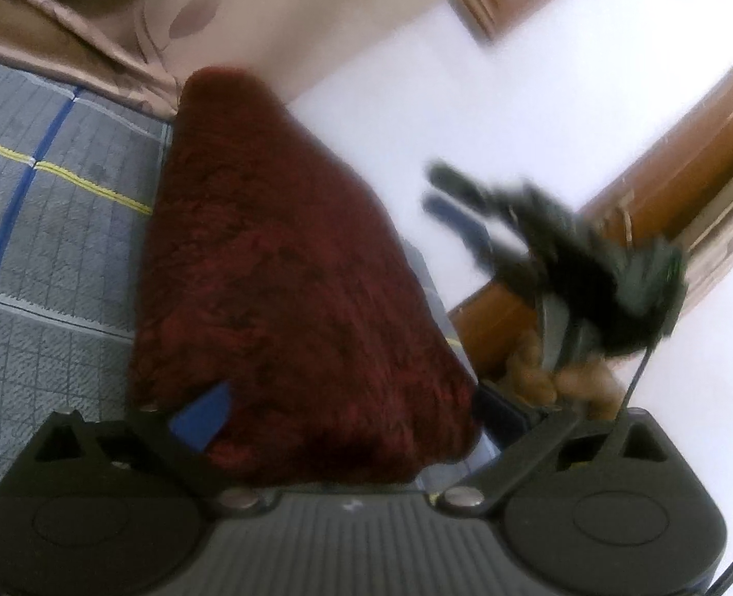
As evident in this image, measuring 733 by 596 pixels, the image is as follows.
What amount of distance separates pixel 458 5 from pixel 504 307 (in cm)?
77.1

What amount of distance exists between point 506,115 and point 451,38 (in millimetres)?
186

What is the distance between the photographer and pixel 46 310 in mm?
130

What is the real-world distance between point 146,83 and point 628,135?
0.892m

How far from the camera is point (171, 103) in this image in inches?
11.74

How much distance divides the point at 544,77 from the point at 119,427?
711 mm

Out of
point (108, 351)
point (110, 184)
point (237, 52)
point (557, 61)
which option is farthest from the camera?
point (557, 61)

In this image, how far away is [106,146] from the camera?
0.212 metres

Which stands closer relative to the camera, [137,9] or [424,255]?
[137,9]

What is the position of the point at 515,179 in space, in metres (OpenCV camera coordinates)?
(0.298, -0.233, 0.697)

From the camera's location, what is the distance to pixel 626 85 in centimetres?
55.4

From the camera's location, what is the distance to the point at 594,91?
0.564 m

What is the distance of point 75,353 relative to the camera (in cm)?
13.4

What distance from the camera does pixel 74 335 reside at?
5.42 inches

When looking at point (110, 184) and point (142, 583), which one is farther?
point (110, 184)

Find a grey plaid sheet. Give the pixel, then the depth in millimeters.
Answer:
[36,238], 139 millimeters

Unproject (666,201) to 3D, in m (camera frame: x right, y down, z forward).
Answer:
(0.839, -0.260, 0.801)

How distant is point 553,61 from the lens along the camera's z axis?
1.654ft
